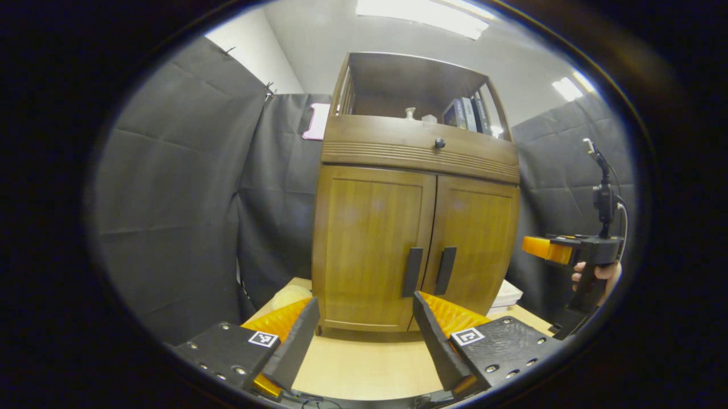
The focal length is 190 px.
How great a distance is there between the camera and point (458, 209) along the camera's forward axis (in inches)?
17.86

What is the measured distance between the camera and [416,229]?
453 millimetres

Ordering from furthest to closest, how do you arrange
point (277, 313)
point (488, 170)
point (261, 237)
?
1. point (261, 237)
2. point (488, 170)
3. point (277, 313)

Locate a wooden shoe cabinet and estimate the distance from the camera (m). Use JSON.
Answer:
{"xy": [415, 227], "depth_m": 0.453}

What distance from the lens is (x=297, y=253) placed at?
3.296 ft

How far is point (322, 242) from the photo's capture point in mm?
450

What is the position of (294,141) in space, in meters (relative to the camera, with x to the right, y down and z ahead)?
(-0.452, -0.486, 1.073)

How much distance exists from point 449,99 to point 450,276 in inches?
39.00

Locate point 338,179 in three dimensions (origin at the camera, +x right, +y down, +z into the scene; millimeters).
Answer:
(-64, -77, 453)

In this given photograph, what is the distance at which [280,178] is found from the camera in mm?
1030

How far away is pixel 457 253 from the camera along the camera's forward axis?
45.1 centimetres

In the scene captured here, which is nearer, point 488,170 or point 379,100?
point 488,170

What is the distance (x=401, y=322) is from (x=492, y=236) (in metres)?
0.415

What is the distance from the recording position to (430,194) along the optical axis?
0.455m

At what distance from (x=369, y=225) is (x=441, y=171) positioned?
10.14 inches

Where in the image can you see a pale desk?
(364, 363)

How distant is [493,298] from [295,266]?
1043 mm

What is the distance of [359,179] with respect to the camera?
17.85 inches

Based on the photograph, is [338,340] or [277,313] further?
[338,340]
